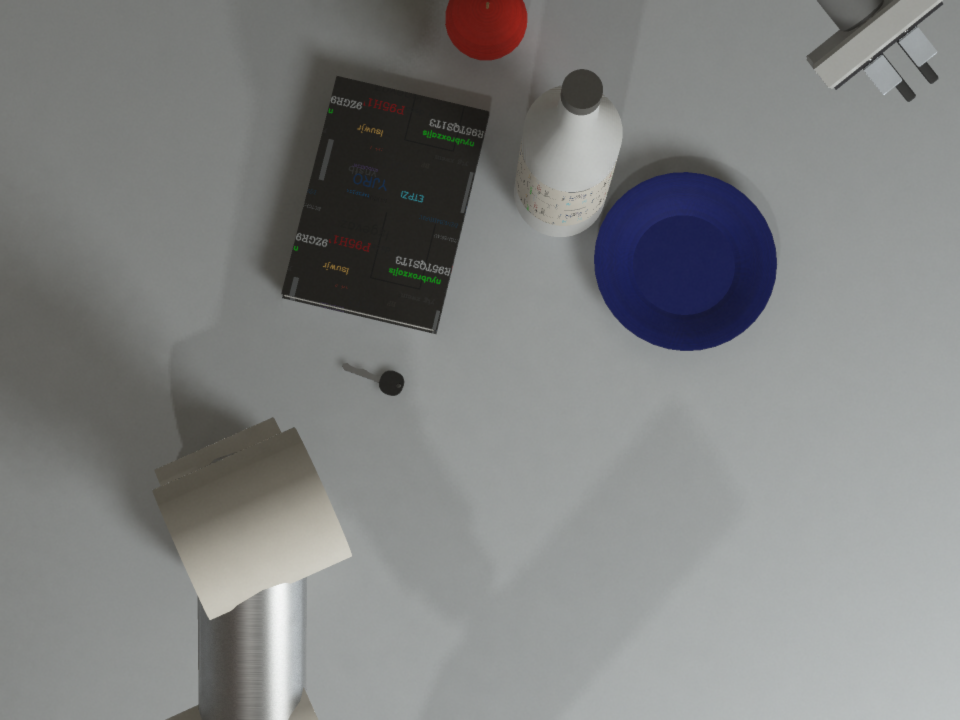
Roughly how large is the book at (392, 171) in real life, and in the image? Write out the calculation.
Actual span: about 19.3 cm
Endpoints: (358, 315), (412, 93)
Apparent span = sqrt((412 - 358)^2 + (315 - 93)^2) = 228 px
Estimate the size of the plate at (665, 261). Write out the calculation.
Actual span: about 14.9 cm
Endpoints: (594, 261), (776, 261)
Apparent span = 776 - 594 = 182 px
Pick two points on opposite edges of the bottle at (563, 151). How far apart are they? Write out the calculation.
Actual span: about 7.4 cm
Endpoints: (521, 141), (615, 164)
Apparent span = sqrt((615 - 521)^2 + (164 - 141)^2) = 97 px
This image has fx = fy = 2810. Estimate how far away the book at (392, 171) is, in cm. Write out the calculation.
Distance = focal length * actual span / apparent span = 2810 * 19.3 / 228 = 237.9 cm
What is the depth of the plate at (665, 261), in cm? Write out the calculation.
Distance = focal length * actual span / apparent span = 2810 * 14.9 / 182 = 230.0 cm
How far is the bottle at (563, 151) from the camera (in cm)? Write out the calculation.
Distance = focal length * actual span / apparent span = 2810 * 7.4 / 97 = 214.4 cm
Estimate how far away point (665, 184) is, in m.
2.31
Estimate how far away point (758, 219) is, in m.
2.31
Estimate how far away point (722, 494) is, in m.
2.28
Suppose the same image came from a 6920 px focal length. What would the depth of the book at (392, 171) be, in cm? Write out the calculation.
Distance = focal length * actual span / apparent span = 6920 * 19.3 / 228 = 585.8 cm
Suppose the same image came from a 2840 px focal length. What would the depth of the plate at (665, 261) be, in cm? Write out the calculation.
Distance = focal length * actual span / apparent span = 2840 * 14.9 / 182 = 232.5 cm
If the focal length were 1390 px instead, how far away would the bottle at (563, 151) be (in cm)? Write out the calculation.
Distance = focal length * actual span / apparent span = 1390 * 7.4 / 97 = 106.0 cm
